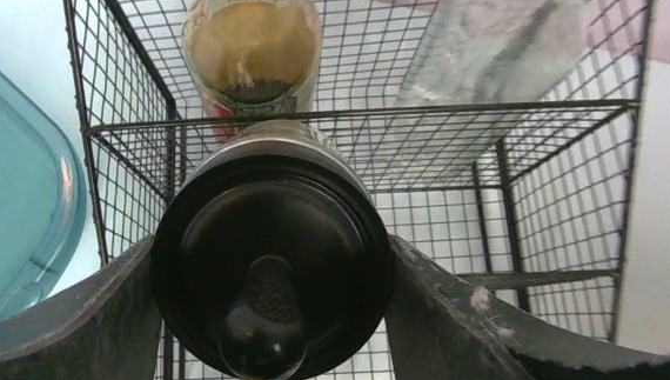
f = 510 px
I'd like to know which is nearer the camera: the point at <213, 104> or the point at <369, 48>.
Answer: The point at <213, 104> is in front.
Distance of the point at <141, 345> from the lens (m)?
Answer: About 0.110 m.
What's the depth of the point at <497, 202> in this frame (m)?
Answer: 0.425 m.
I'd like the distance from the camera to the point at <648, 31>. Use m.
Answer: That's 0.235 m.
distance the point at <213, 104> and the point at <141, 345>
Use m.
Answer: That's roughly 0.151 m.
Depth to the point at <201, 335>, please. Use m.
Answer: That's 0.128 m.
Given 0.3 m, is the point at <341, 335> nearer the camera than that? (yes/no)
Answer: Yes
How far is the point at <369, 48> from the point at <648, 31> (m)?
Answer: It comes to 0.249 m.
